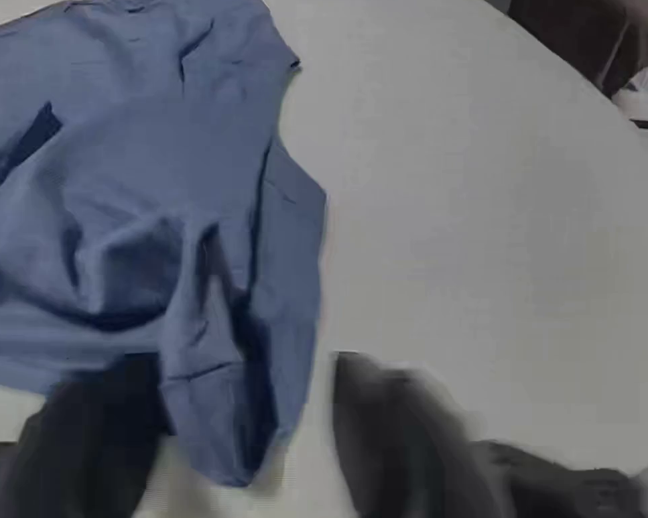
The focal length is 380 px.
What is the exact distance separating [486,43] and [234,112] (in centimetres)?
30.3

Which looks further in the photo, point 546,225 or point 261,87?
point 261,87

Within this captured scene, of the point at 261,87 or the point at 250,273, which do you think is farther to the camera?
the point at 261,87

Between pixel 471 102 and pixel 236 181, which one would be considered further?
pixel 471 102

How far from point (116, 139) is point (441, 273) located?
0.186 meters

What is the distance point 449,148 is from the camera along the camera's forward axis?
0.773 ft

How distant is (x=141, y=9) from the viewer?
1.011 ft

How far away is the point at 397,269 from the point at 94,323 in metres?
0.133

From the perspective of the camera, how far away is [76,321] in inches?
4.91

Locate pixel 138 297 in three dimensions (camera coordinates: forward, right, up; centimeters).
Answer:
(13.3, -6.9, -1.6)

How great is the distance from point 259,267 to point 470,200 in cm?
13.1

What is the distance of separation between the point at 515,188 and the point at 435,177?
56 millimetres

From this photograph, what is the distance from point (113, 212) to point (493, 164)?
0.736ft

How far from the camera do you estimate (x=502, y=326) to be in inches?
6.67

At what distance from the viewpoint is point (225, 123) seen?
8.59 inches

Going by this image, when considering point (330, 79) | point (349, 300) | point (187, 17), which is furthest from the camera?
point (187, 17)

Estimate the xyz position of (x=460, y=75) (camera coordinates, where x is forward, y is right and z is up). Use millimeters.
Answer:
(296, 126, 153)

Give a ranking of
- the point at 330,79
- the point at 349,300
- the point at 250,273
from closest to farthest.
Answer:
the point at 250,273 → the point at 349,300 → the point at 330,79

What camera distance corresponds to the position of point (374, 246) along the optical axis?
0.610 ft

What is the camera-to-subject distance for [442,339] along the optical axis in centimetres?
16.3

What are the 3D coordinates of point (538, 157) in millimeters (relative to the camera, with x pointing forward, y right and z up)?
(244, 157, 65)

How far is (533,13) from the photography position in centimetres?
124.2

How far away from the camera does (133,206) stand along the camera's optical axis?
154 millimetres
